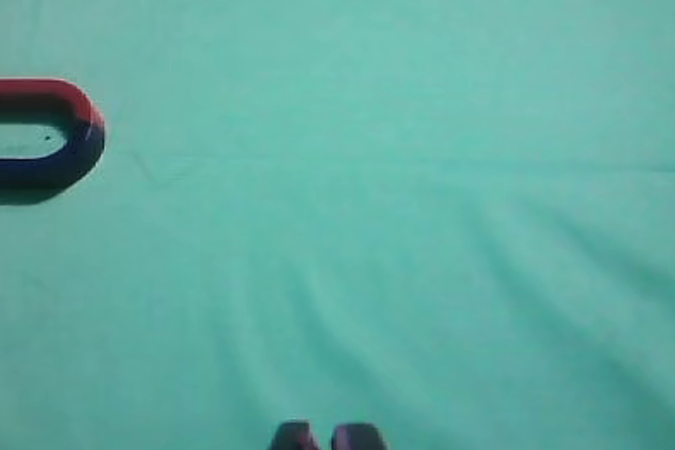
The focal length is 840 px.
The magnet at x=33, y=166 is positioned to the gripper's left.
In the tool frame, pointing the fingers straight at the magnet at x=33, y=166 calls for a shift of 155 mm to the left and 90 mm down.
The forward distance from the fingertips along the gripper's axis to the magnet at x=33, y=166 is 354 mm.
